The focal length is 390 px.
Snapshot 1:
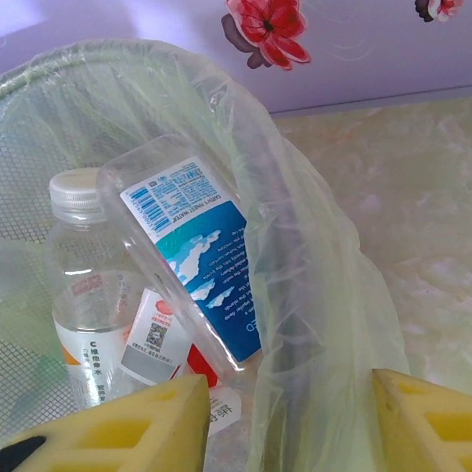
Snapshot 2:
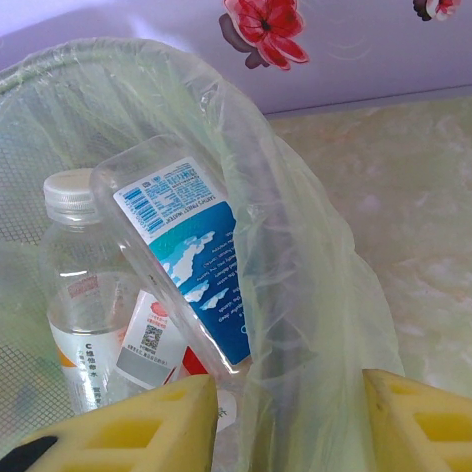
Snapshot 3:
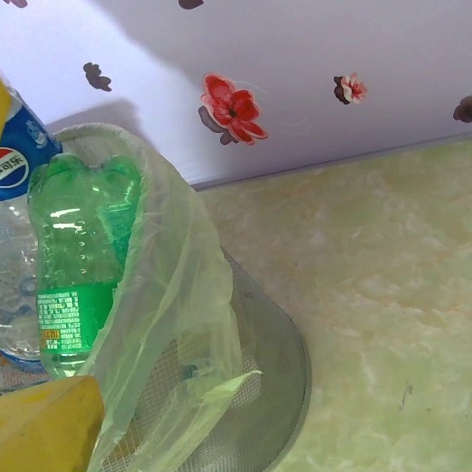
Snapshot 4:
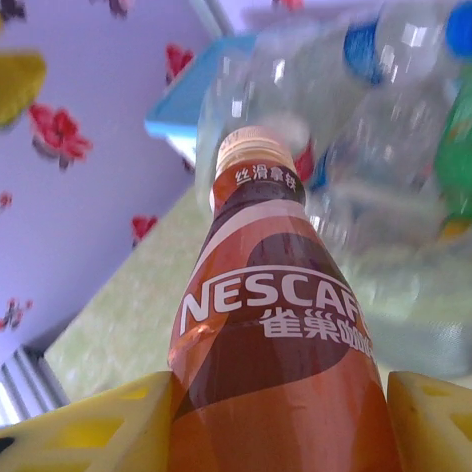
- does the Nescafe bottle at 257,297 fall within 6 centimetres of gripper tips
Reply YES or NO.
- YES
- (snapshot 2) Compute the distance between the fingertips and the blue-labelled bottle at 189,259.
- approx. 8.3 centimetres
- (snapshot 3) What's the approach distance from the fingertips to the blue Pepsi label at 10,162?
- approx. 14.4 centimetres
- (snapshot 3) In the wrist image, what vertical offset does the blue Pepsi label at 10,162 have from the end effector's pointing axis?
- up: 2.0 centimetres
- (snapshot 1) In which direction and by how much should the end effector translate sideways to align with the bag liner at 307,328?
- right: 0.4 centimetres
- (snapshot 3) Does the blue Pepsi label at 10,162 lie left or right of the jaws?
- left
